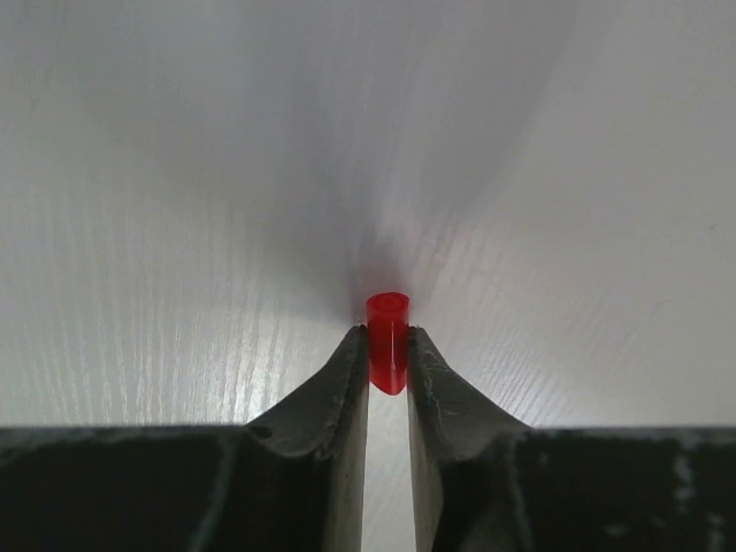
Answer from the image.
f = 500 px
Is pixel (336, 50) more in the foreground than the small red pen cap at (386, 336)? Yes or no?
yes
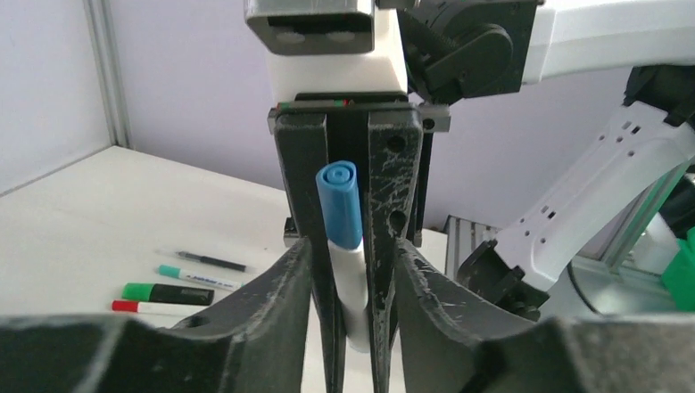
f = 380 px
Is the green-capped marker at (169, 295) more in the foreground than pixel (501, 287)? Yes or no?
no
